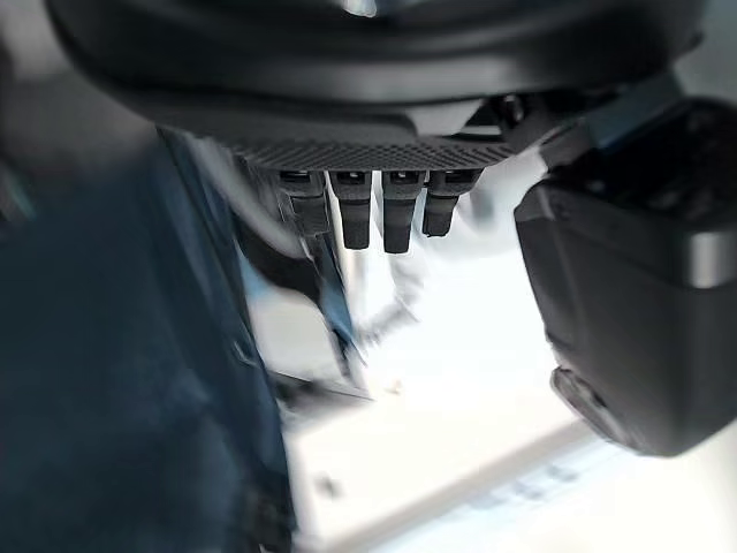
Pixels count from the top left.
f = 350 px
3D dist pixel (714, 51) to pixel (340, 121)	6.8 in.
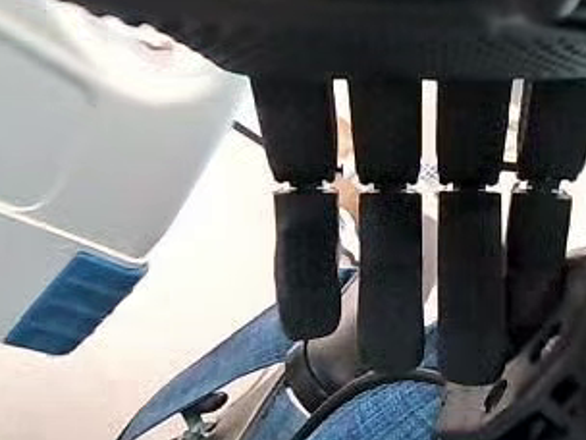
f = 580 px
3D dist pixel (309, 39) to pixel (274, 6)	0.3 in.
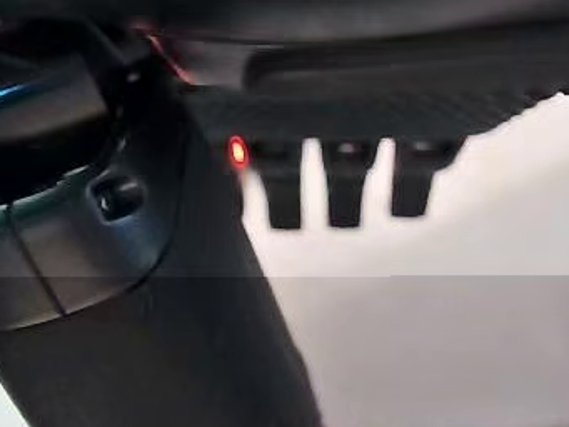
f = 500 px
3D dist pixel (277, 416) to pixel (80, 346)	1.2 in.
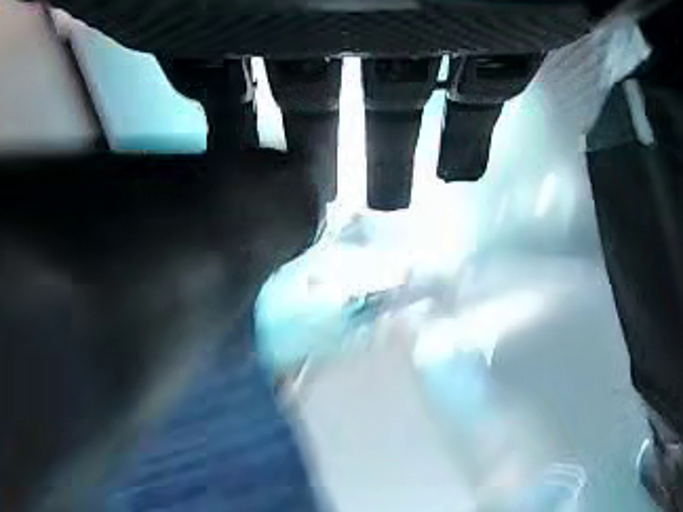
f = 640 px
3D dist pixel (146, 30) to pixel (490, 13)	1.4 in.
